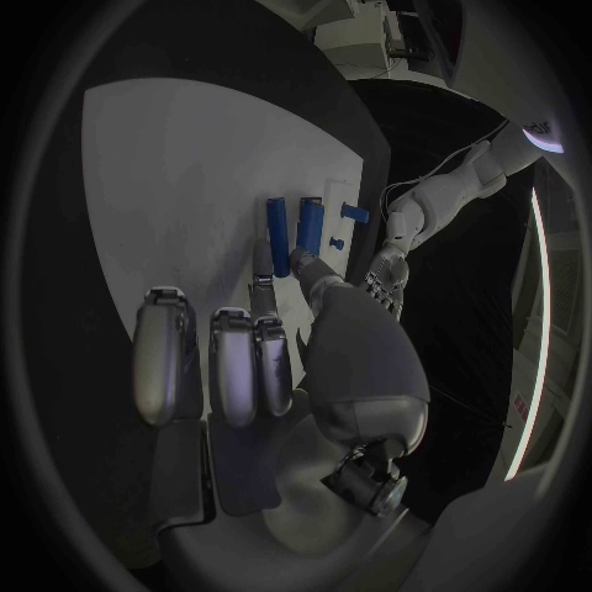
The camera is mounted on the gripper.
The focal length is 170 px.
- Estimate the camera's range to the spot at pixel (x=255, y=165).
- approximately 0.114 metres
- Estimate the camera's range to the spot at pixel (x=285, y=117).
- approximately 0.116 metres
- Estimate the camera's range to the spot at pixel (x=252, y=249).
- approximately 0.140 metres
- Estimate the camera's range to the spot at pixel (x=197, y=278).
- approximately 0.107 metres
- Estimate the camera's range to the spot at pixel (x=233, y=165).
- approximately 0.100 metres
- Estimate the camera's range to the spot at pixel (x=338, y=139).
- approximately 0.190 metres
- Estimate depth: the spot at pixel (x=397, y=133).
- approximately 0.806 metres
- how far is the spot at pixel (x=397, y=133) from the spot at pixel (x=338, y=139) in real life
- approximately 1.166 metres
